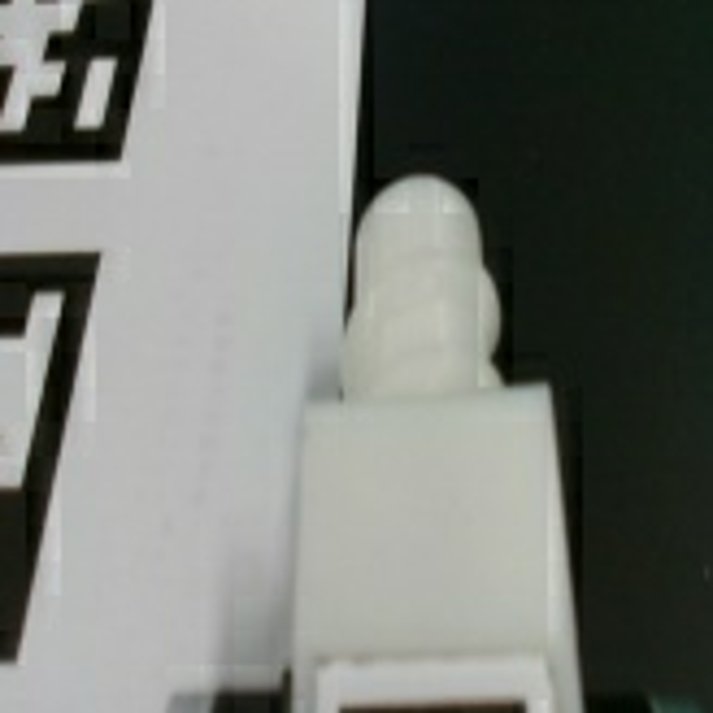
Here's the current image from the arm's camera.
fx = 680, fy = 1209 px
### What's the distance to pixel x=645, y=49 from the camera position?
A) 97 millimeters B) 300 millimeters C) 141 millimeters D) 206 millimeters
C

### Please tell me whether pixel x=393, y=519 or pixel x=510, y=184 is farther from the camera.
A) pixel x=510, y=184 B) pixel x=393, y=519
A

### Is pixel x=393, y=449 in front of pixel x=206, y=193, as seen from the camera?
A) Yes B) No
A

